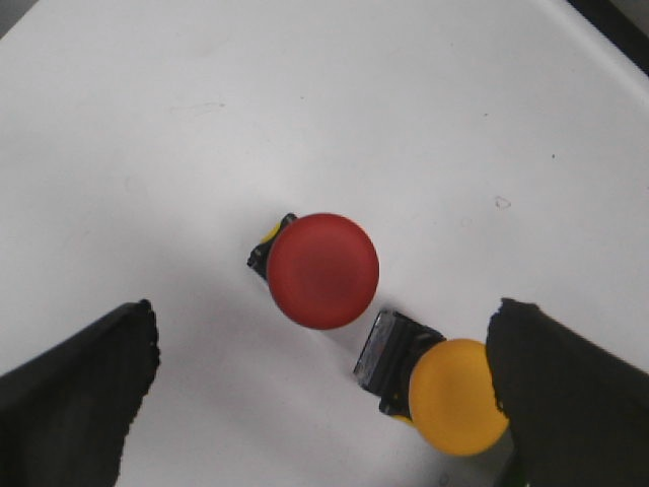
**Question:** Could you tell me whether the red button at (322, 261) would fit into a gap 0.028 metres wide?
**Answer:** No

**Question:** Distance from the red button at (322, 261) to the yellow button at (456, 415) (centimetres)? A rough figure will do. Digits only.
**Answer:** 7

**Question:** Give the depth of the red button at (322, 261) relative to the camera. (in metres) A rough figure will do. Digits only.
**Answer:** 0.17

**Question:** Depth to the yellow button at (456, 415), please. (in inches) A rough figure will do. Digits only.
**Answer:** 7

